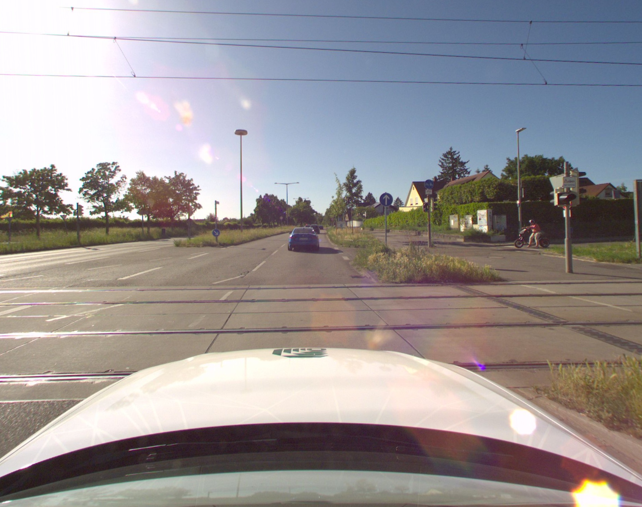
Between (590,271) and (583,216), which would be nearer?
(590,271)

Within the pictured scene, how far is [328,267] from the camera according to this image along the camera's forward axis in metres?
12.5

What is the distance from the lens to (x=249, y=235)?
109 ft

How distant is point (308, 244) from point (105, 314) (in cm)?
1328

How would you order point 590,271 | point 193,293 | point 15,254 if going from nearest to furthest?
1. point 193,293
2. point 590,271
3. point 15,254

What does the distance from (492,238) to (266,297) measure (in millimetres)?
19591

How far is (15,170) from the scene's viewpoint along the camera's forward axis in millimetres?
34819

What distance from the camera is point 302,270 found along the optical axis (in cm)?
1159

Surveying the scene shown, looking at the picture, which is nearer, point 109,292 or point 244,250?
point 109,292

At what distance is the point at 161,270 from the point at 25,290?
397cm

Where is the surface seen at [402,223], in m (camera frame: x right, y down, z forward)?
(9.81, -3.74, 41.33)

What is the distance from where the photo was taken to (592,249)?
48.2 feet

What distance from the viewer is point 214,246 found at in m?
23.6

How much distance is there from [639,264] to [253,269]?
13570 millimetres

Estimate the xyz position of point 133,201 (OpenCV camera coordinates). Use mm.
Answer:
(-27519, -7426, 45385)

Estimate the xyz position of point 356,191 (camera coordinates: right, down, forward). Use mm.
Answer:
(2851, -5103, 27363)

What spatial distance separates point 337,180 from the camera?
3689cm

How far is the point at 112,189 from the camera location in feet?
149

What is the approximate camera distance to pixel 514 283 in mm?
9288

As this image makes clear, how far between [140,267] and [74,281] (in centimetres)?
324

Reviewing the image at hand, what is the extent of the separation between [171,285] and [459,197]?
89.2ft

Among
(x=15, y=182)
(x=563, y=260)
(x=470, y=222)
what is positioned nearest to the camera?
(x=563, y=260)

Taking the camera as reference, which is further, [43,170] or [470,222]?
[43,170]
